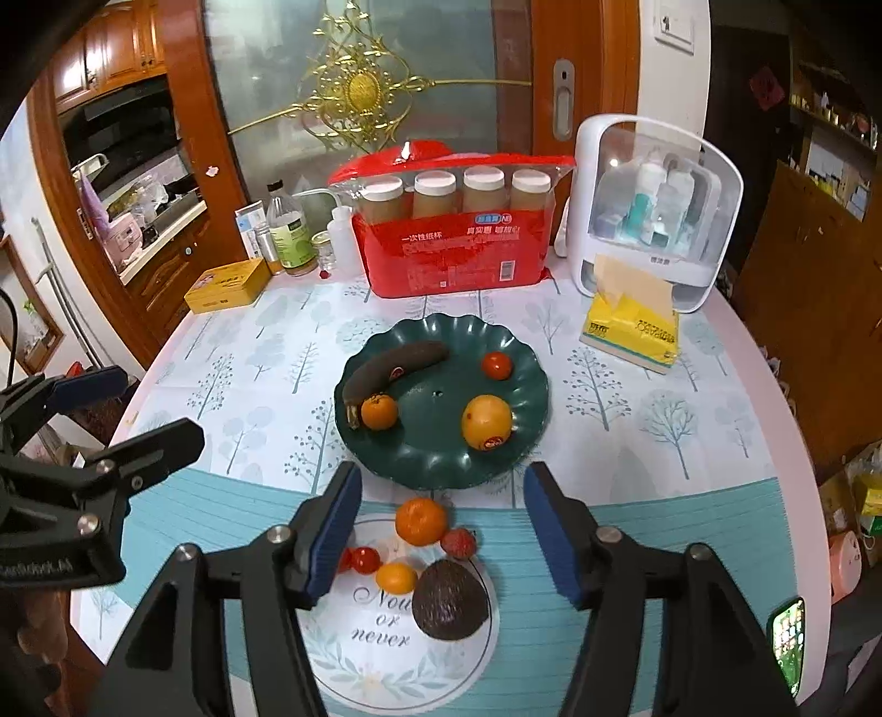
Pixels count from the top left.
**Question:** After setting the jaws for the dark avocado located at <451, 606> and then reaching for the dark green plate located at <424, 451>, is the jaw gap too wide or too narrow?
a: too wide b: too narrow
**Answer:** b

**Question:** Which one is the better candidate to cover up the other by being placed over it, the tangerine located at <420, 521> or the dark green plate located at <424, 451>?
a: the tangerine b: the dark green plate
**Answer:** b

